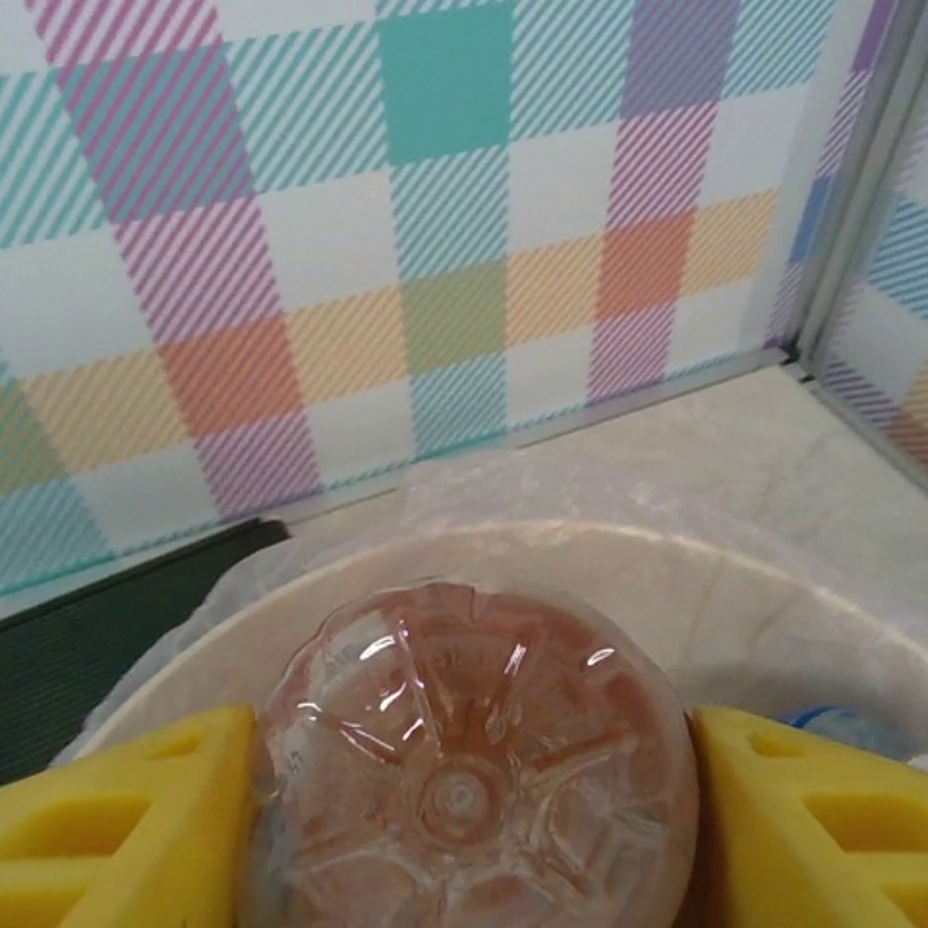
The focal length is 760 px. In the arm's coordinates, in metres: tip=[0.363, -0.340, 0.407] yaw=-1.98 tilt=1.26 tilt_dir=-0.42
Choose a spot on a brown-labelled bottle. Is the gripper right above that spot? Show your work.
Brown-labelled bottle: pixel (470, 776)
Going straight down, the gripper lands at: (474, 753)
Gap right in the image ~ -0.001 m
Gap up in the image ~ -0.006 m
Image right, in the arm's axes = (cos(yaw), sin(yaw)) = (cos(-1.98), sin(-1.98)) = (-0.398, -0.917)
Image up, in the arm's axes = (-sin(yaw), cos(yaw)) = (0.917, -0.398)
Move = gap right * image right + gap up * image up = -0.001 * (-0.398, -0.917) + (-0.006) * (0.917, -0.398) = (-0.005, 0.003) m
New position = tip + move = (0.363, -0.340) + (-0.005, 0.003) = (0.358, -0.337) m
Distance to move = sqrt((-0.005)**2 + 0.003**2) = 0.006 m
Lined up (within 0.02 m)? 0.006 < 0.02, so yes
